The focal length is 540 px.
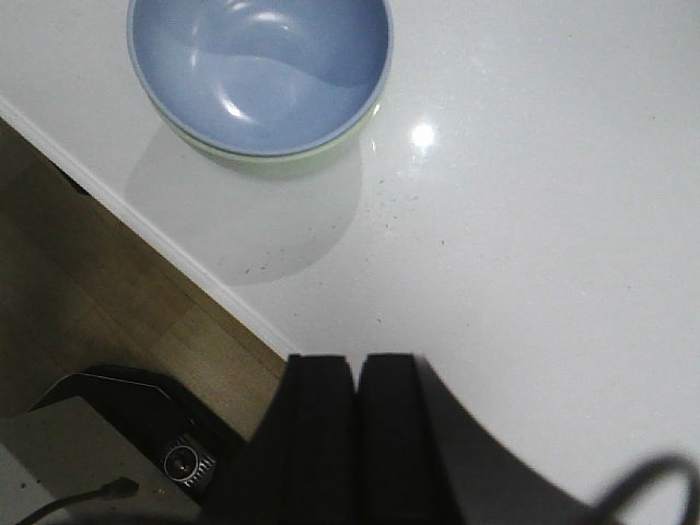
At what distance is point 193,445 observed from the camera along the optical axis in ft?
2.910

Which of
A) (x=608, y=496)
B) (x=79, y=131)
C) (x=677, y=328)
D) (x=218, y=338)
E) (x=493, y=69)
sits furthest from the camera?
(x=218, y=338)

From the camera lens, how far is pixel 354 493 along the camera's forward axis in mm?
76

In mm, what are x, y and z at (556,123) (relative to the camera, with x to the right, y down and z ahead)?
(137, -83, 355)

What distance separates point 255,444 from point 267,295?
229 millimetres

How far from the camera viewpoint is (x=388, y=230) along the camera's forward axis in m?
0.326

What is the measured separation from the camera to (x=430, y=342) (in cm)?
30.4

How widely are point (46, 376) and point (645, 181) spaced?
1.055m

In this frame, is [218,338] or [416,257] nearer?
[416,257]

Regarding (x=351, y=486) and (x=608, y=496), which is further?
(x=608, y=496)

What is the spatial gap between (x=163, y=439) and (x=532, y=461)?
2.422ft

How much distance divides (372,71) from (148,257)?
914 millimetres

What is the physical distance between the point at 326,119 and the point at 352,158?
3.3 cm

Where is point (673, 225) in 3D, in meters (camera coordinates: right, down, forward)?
(0.200, -0.015, 0.333)

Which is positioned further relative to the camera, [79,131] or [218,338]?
[218,338]

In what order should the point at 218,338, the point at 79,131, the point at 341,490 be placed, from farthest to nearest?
the point at 218,338 → the point at 79,131 → the point at 341,490

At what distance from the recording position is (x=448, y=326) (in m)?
0.307

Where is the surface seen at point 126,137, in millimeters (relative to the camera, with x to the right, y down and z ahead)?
(-139, -71, 342)

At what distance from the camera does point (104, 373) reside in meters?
0.945

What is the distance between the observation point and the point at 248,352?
1.049 m

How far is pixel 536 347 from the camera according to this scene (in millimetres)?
305

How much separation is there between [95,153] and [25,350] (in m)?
0.876

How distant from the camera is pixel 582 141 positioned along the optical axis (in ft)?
1.152
